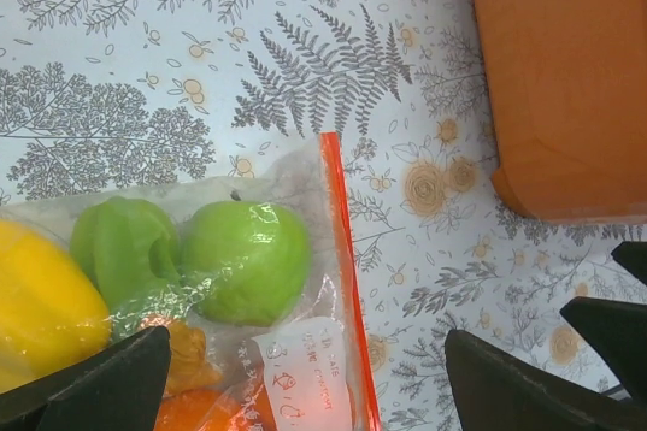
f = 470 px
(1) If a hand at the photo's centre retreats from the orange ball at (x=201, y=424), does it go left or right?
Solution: Right.
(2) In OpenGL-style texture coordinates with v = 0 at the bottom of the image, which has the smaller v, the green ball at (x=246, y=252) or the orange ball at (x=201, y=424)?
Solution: The orange ball.
